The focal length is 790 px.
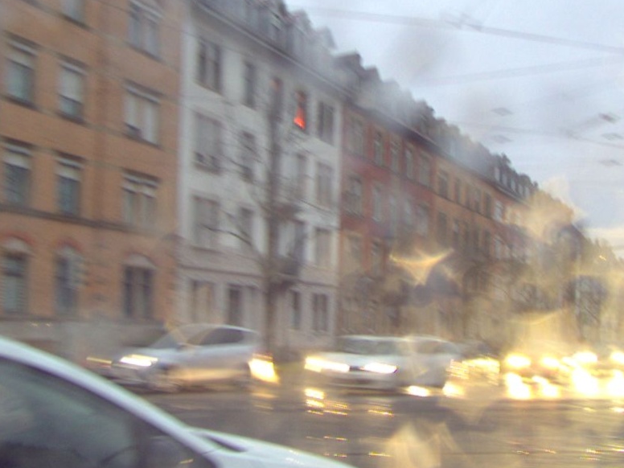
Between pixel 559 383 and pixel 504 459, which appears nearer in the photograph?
pixel 504 459

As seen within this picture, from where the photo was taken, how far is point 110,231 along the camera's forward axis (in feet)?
99.4

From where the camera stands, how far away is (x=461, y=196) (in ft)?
226

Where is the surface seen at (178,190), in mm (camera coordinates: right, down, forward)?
(-5829, -1793, 34295)

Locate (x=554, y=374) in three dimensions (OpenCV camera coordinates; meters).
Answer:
(8.97, 5.05, 29.72)

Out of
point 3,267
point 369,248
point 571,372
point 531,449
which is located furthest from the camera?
point 369,248

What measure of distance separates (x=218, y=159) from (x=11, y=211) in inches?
493

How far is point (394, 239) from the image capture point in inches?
2090

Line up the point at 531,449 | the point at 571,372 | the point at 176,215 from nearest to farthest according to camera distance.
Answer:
the point at 531,449 → the point at 571,372 → the point at 176,215

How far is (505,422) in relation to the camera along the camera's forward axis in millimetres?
12709

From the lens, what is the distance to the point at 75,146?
95.5ft

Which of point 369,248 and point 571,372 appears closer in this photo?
point 571,372

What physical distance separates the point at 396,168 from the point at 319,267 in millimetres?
12961

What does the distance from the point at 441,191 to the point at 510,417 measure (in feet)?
169

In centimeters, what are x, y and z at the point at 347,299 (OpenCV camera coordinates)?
(216, 388, 4866)

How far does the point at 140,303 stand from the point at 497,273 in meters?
51.2

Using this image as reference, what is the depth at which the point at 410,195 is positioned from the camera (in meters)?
57.6

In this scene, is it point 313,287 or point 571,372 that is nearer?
point 571,372

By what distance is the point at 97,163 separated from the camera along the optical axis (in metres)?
29.9

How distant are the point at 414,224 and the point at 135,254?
31298mm

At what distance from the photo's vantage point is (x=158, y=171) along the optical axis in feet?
109

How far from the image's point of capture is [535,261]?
5127cm

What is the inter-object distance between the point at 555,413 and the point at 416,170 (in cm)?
4606
